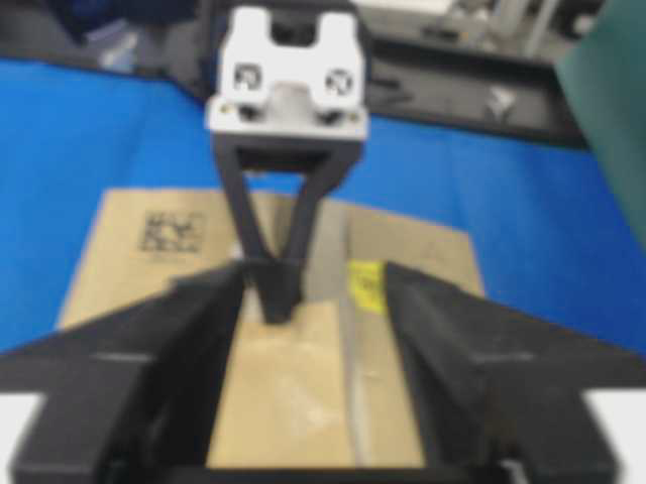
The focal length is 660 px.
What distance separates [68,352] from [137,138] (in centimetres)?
50.5

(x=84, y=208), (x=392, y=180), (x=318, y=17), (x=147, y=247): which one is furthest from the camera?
(x=392, y=180)

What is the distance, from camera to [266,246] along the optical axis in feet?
0.914

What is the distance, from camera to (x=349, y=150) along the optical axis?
0.859 ft

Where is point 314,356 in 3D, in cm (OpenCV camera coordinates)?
(-0.2, 4.6, 28.9)

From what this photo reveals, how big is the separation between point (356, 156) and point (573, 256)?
364 millimetres

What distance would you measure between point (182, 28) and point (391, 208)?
0.332 m

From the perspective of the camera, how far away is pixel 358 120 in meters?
0.260

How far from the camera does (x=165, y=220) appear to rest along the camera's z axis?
0.344 m

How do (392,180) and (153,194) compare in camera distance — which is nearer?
(153,194)

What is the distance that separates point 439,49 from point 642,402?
76.0cm

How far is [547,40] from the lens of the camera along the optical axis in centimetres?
236.3

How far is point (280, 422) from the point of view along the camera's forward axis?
0.263m

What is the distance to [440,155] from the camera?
2.104 ft

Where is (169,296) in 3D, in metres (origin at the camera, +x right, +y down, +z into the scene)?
(-0.029, 0.009, 0.128)

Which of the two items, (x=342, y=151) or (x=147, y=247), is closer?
(x=342, y=151)

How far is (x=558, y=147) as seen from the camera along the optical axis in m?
0.695

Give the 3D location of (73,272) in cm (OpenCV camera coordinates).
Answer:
(-16.9, 1.5, 45.1)

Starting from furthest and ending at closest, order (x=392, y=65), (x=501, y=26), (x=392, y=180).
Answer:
(x=501, y=26) > (x=392, y=65) > (x=392, y=180)

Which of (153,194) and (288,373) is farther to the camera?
(153,194)

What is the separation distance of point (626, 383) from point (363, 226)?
280 millimetres

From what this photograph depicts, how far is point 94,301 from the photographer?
29.8 cm

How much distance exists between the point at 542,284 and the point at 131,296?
1.147 ft
